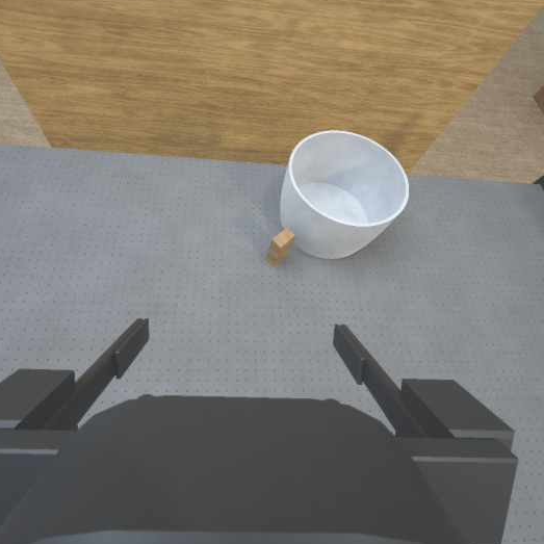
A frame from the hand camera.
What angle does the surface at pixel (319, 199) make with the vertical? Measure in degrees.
90 deg

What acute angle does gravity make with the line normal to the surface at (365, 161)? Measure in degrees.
88 deg

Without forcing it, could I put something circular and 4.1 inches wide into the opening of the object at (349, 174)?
yes

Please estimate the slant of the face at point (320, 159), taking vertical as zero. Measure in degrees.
4 deg

